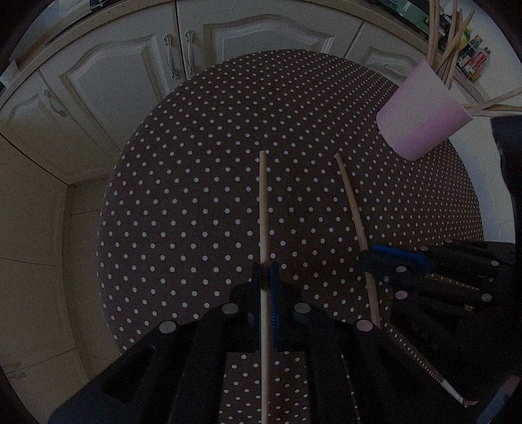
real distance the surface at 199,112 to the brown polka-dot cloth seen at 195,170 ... 0.062 m
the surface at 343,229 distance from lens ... 0.153 m
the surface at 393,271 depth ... 0.095 m
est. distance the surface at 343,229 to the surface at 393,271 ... 0.063 m
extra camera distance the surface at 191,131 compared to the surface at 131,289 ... 0.034 m
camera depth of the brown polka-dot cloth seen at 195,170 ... 0.147 m
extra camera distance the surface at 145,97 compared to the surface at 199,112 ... 0.241 m
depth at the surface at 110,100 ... 0.358 m
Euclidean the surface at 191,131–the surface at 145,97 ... 0.438 m
